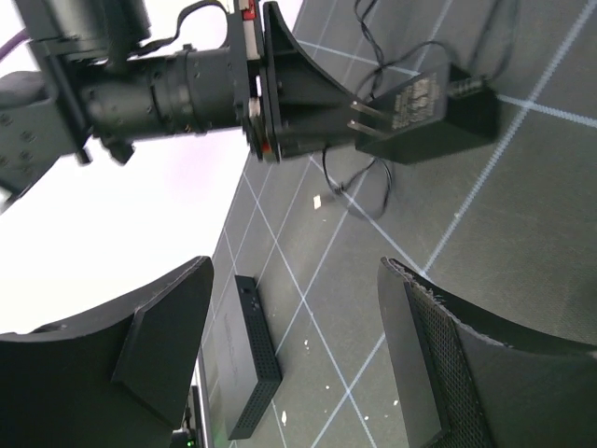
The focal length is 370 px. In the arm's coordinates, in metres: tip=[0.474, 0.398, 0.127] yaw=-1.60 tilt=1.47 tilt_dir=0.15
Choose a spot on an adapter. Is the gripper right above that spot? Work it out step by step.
Adapter: pixel (438, 107)
Going straight down, the gripper lands at: (463, 305)
Error right in the picture ≈ 0.037 m (measured in the arm's xy plane; from this camera angle, the point appears left of the landing spot)
Error up in the picture ≈ 0.092 m
Picture right, in the arm's axes = (cos(yaw), sin(yaw)) = (cos(-1.60), sin(-1.60)) = (-0.029, -1.000)
Picture up, in the arm's axes = (-sin(yaw), cos(yaw)) = (1.000, -0.029)
Move = error right × picture right + error up × picture up = 0.037 × (-0.029, -1.000) + 0.092 × (1.000, -0.029) = (0.091, -0.040) m
Target = tip + move = (0.474, 0.398) + (0.091, -0.040) = (0.565, 0.358) m
Length of the move = √(0.091² + (-0.040)²) = 0.099 m
Lined up (within 0.02 m)? 0.099 ≥ 0.02, so no
